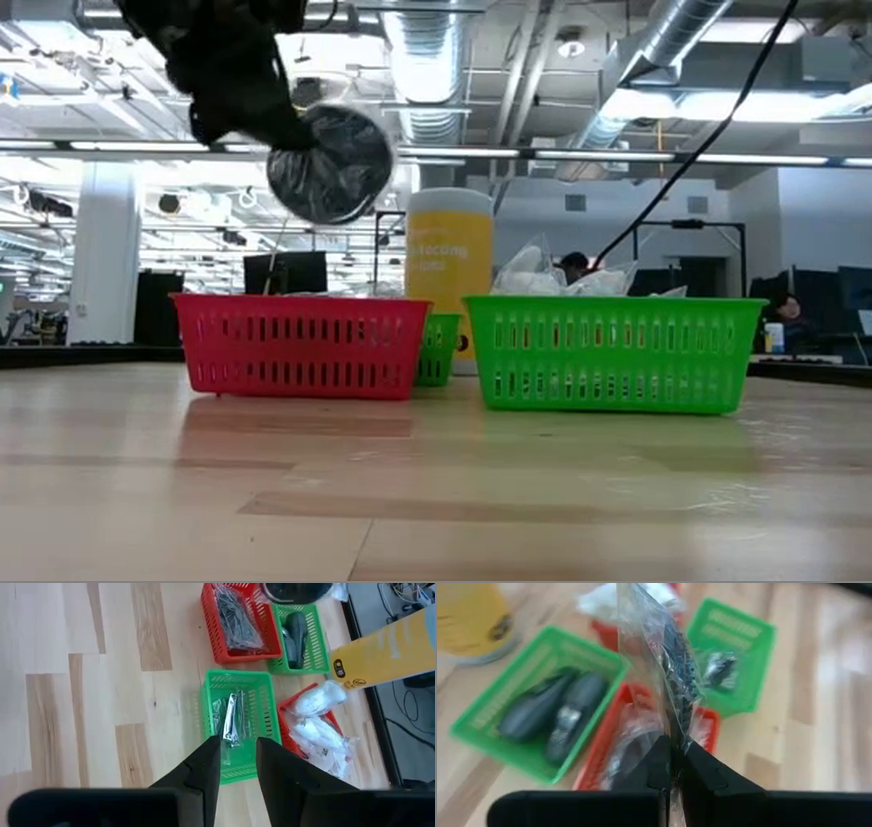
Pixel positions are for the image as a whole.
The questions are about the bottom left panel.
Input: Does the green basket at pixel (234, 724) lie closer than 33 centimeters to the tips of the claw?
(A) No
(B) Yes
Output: (B)
